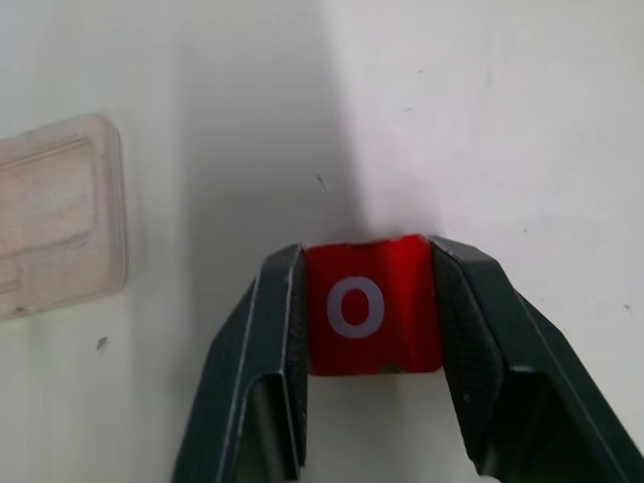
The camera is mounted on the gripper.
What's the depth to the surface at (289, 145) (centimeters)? That's 11.9 centimeters.
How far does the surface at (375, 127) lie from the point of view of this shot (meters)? Looks like 0.115 meters.
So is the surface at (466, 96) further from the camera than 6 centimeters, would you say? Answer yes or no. Yes
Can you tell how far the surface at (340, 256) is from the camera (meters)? 0.101 meters.
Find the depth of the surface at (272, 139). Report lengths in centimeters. That's 12.0 centimeters.
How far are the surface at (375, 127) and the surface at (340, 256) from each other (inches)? That's roughly 1.6 inches.
